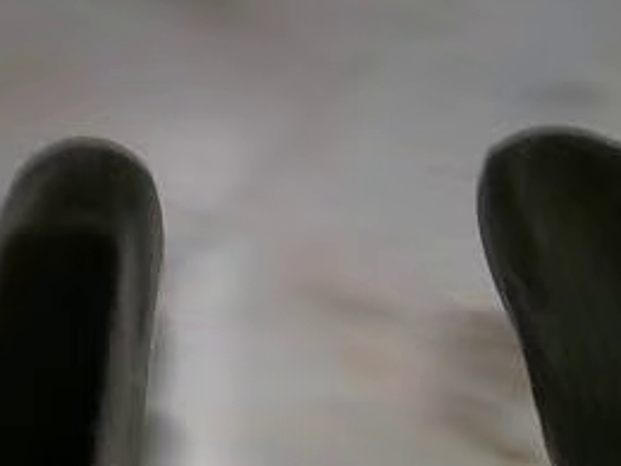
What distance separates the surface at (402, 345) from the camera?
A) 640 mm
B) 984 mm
A) 640 mm
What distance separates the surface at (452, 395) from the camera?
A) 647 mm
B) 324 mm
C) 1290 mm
A) 647 mm
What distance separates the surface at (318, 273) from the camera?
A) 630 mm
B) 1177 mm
A) 630 mm
